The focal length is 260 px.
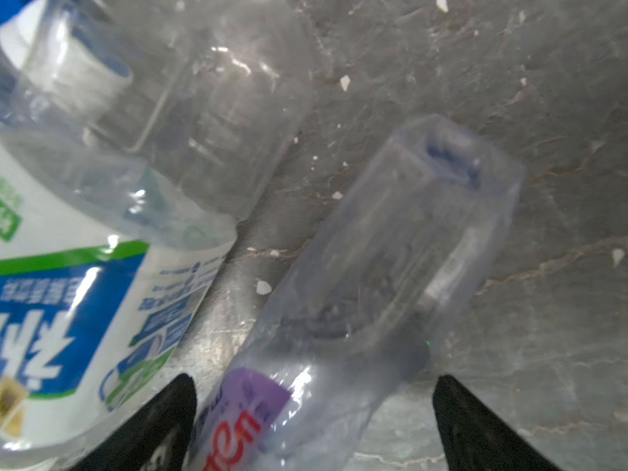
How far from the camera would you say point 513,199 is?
116 mm

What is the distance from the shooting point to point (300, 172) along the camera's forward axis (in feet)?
0.408

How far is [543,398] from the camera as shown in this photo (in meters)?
0.122

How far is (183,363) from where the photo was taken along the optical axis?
0.138 meters

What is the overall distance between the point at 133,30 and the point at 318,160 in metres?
0.105

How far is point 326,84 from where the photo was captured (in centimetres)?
12.0

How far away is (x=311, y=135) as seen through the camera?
0.401ft

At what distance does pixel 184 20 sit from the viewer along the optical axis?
0.406ft

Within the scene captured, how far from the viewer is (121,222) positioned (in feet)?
0.232

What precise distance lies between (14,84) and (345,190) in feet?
0.388

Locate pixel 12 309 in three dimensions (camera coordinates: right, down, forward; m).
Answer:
(-0.083, 0.019, 0.074)

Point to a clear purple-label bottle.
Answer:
(383,264)

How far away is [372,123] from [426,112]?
0.024 meters

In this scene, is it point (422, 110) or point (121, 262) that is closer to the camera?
point (121, 262)

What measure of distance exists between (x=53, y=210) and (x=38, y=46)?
0.055 metres

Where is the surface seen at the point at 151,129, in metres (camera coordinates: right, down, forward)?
(-0.079, -0.048, 0.130)

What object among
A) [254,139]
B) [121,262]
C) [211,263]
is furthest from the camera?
[254,139]

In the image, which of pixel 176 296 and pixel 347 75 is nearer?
pixel 176 296
